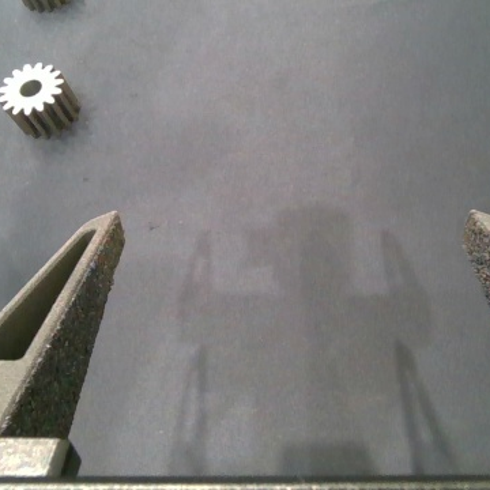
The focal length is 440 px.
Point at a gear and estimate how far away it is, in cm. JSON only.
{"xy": [38, 101], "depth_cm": 27.4}
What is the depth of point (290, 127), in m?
0.282
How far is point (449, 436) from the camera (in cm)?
20.6
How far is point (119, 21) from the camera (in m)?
0.333
